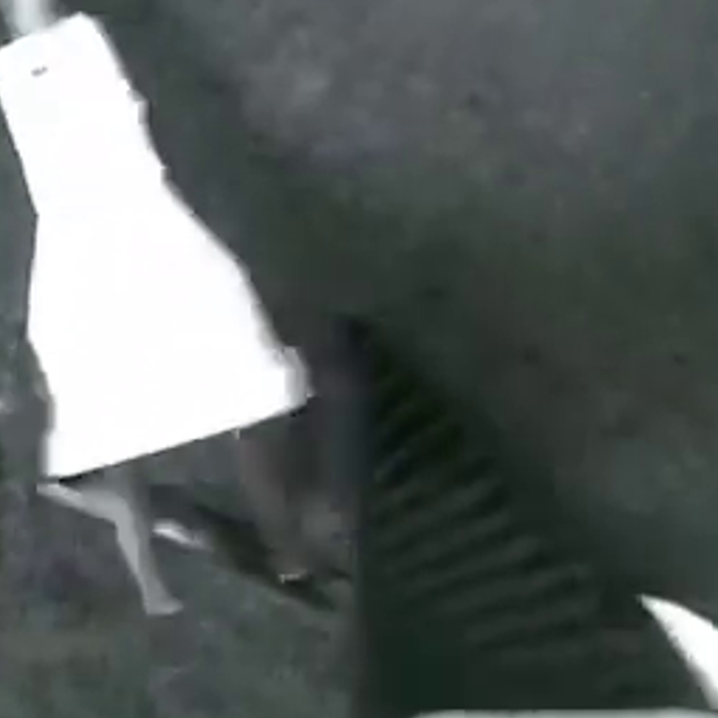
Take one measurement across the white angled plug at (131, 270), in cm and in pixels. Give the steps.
Physical size ≈ 4.2 cm
Edges: (59, 24), (182, 442)
Apparent size = √((182 - 59)² + (442 - 24)²) = 436 px
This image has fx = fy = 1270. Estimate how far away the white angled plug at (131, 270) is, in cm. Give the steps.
Distance from the camera = focal length × physical size / apparent size = 1270 × 4.2 / 436 = 12.2 cm
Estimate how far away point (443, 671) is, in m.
0.09
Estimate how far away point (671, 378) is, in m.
0.14
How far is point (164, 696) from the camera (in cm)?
16.2
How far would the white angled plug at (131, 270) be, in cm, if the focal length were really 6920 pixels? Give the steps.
Distance from the camera = focal length × physical size / apparent size = 6920 × 4.2 / 436 = 66.7 cm
